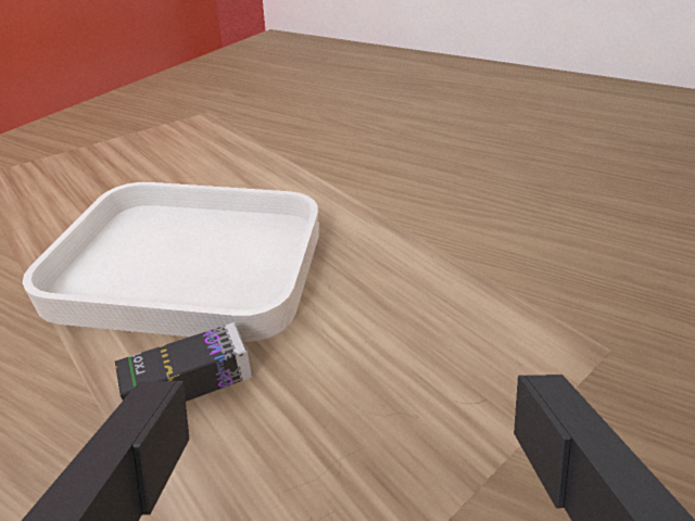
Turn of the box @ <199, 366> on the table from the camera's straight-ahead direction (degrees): 64
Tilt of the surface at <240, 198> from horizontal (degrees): 90
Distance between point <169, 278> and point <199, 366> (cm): 11.6
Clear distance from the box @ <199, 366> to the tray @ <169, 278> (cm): 0.6
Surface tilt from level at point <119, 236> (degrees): 0
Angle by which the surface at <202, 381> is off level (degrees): 90
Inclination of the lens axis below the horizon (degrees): 38
